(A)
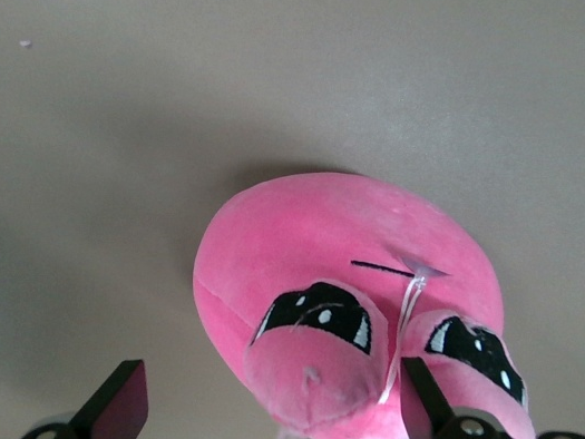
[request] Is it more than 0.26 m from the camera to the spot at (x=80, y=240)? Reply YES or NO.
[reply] YES
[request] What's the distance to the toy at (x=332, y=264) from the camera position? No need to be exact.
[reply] Roughly 0.20 m
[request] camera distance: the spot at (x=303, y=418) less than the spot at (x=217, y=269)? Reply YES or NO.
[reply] YES
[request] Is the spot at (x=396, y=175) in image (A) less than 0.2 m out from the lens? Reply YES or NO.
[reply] NO
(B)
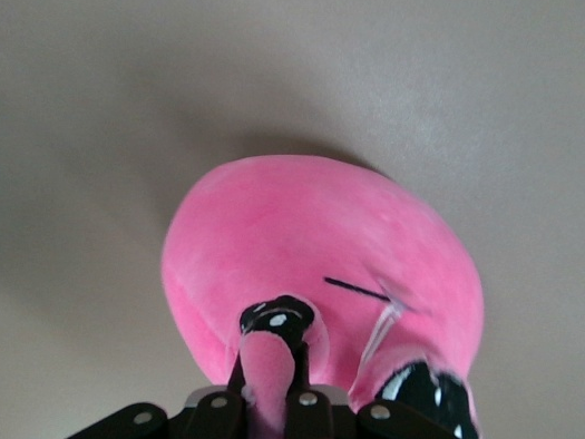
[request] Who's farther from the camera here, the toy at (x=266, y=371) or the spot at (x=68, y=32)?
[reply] The spot at (x=68, y=32)
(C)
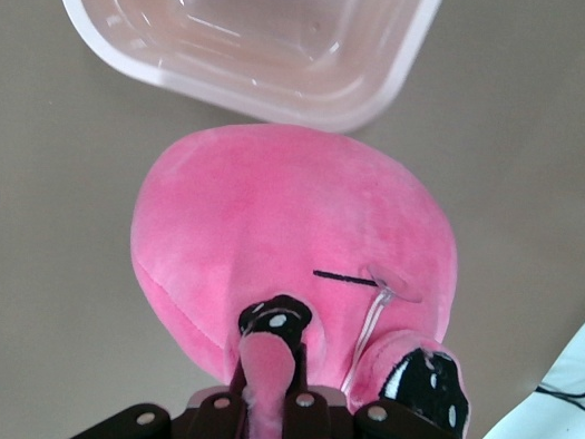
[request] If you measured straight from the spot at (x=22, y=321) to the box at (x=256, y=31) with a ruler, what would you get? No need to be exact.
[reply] Roughly 0.49 m
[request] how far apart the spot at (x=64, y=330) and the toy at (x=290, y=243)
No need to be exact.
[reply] Roughly 0.54 m
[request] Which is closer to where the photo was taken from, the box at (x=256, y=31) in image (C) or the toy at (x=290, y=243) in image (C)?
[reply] The toy
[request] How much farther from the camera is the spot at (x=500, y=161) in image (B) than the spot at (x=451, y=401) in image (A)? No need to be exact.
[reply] 0.14 m
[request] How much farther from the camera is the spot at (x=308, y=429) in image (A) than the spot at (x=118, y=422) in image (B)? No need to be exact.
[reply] 0.04 m
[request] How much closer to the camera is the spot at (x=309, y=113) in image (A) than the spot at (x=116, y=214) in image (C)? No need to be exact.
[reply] 0.21 m
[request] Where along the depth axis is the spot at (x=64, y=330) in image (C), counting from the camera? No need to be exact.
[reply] Roughly 0.60 m
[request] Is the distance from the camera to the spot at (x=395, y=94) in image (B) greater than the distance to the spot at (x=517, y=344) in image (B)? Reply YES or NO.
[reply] NO
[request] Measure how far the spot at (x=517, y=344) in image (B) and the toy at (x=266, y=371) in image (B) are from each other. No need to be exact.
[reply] Roughly 0.27 m
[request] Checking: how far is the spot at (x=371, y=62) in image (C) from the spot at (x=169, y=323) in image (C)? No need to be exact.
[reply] Roughly 0.25 m
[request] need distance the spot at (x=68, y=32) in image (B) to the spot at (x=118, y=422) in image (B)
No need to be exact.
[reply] Roughly 0.28 m
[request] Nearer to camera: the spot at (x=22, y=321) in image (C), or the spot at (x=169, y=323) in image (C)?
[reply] The spot at (x=169, y=323) in image (C)
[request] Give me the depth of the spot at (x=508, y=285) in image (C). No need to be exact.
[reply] Roughly 0.56 m
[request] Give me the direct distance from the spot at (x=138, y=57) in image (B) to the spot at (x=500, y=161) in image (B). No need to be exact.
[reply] Roughly 0.26 m
